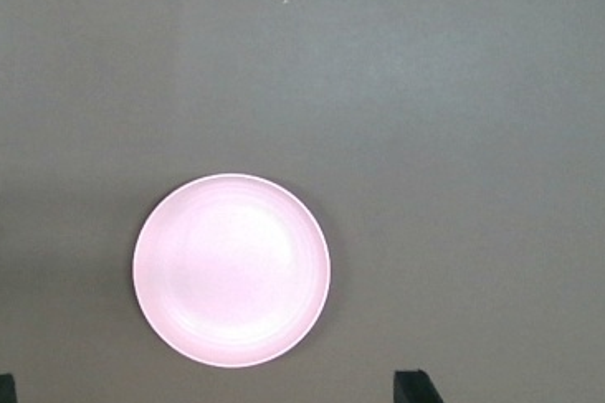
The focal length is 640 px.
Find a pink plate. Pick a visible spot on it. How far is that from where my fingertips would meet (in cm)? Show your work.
Where the fingertips would meet: pixel (206, 385), depth ≈ 16.4 cm
Pink plate: pixel (232, 253), depth ≈ 65.4 cm
Ahead = object depth − fingertip depth = 65.4 − 16.4 = 49.0 cm
Right of the fingertips ≈ -0.6 cm
Down from the fingertips ≈ 4.3 cm
Distance = √(ahead² + right² + down²) = √(49.0² + (-0.6)² + 4.3²) = 49.2 cm
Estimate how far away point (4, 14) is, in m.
0.65
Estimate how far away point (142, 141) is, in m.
0.66
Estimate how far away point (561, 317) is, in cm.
66.2
